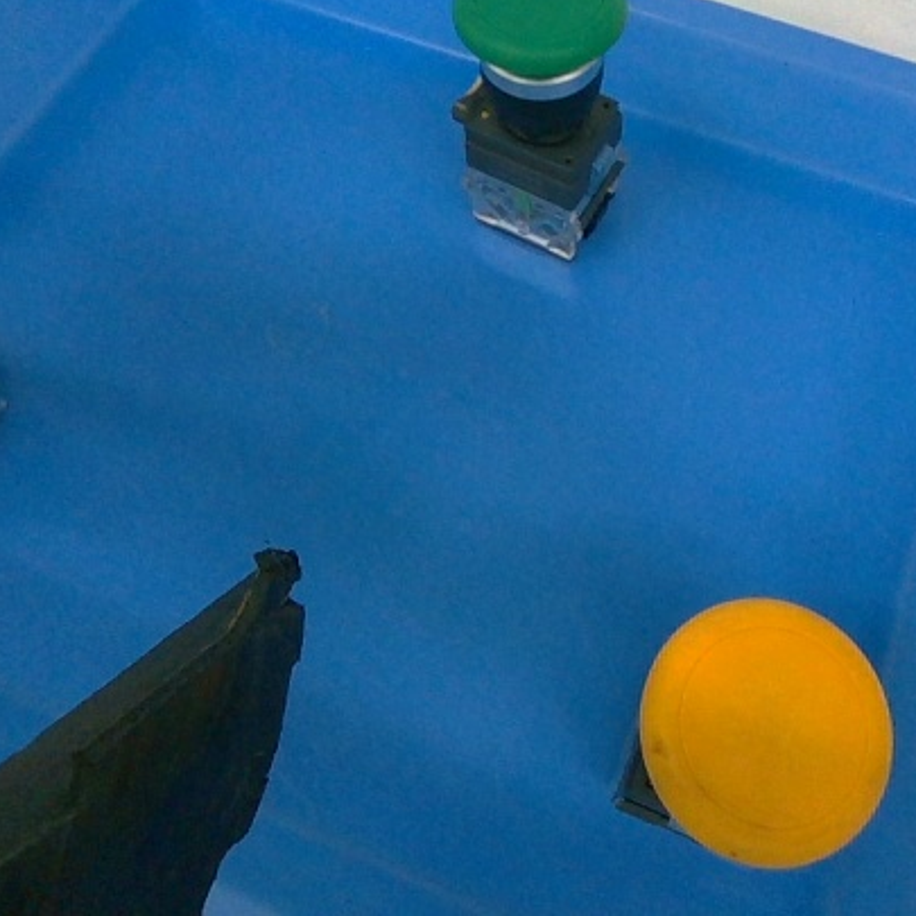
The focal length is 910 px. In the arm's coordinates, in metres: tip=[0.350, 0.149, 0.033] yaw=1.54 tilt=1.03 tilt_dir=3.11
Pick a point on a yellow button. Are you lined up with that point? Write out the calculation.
Yellow button: at (761, 733)
Where the gripper would land if it went straight down: (642, 685)
Gap right in the image ≈ 0.018 m
Gap up in the image ≈ -0.007 m
Image right, in the arm's axes = (cos(yaw), sin(yaw)) = (cos(1.54), sin(1.54)) = (0.031, 1.000)
Image up, in the arm's axes = (-sin(yaw), cos(yaw)) = (-1.000, 0.031)
Move = gap right * image right + gap up * image up = 0.018 * (0.031, 1.000) + (-0.007) * (-1.000, 0.031) = (0.008, 0.018) m
Target = tip + move = (0.350, 0.149) + (0.008, 0.018) = (0.358, 0.167) m
Distance to move = sqrt(0.008^2 + 0.018^2) = 0.01970 m
Lined up (within 0.02 m)? 0.01970 < 0.02, so yes
